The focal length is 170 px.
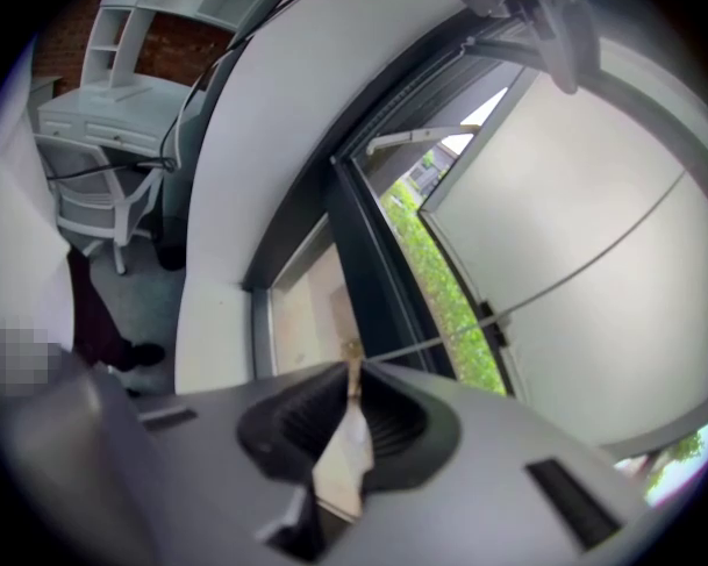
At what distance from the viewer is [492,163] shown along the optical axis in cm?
32.4

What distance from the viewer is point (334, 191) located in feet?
1.08

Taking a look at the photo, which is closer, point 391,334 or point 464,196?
point 391,334

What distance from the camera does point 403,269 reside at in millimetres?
206

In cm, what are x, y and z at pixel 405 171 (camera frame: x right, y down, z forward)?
(15.8, -34.3, 47.0)

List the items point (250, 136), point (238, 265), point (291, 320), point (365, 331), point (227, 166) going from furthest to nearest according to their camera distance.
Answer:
point (291, 320) → point (238, 265) → point (227, 166) → point (250, 136) → point (365, 331)

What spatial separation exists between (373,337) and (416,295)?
0.249 ft

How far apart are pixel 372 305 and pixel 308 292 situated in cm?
75.7

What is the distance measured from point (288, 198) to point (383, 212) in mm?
310

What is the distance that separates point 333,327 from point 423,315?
79.0 centimetres

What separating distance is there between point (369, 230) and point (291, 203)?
32.7 cm

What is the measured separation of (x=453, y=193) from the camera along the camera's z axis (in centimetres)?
44.4

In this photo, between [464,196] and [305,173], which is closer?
[305,173]

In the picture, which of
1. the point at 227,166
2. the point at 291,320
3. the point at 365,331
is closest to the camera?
the point at 365,331

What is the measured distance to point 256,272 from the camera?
0.67 m

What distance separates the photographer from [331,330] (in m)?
0.91

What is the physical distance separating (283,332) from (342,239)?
61.6 centimetres

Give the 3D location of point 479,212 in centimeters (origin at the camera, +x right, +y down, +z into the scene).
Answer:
(33.0, -18.4, 38.2)

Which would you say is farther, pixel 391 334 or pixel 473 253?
pixel 473 253

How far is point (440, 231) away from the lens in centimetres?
48.0

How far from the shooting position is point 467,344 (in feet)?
2.86

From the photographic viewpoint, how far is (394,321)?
0.19 meters

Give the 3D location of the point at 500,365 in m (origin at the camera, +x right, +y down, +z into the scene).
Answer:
(0.333, 0.190, 0.310)
